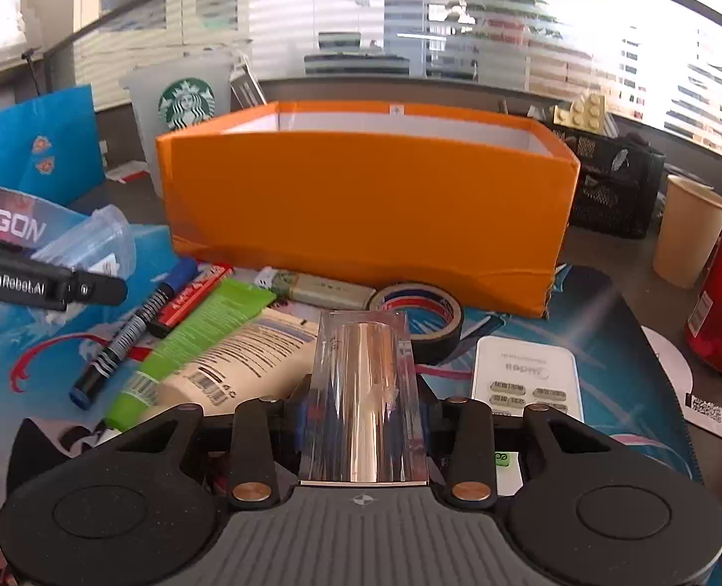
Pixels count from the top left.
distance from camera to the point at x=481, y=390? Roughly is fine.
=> 16 centimeters
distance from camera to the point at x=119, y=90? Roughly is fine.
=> 58 centimeters
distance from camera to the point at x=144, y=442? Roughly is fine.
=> 7 centimeters
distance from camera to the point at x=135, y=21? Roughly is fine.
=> 48 centimeters
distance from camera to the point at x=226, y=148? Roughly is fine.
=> 22 centimeters
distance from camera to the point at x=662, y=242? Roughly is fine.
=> 27 centimeters
